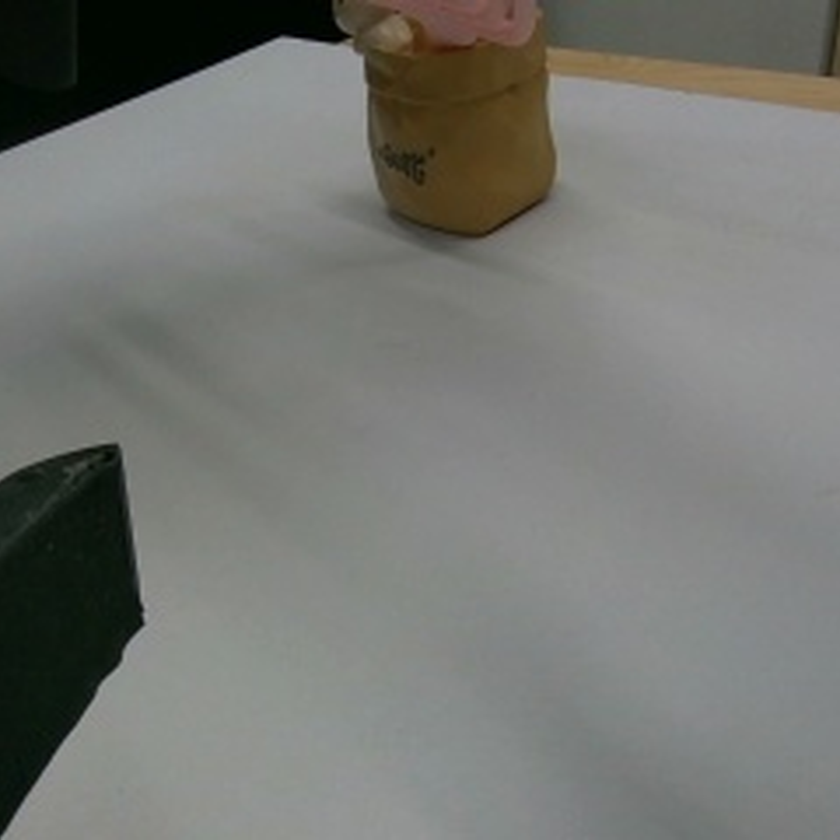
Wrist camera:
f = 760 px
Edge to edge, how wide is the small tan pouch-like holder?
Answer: ~3 in.
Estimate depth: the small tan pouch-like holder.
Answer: ~12 in.
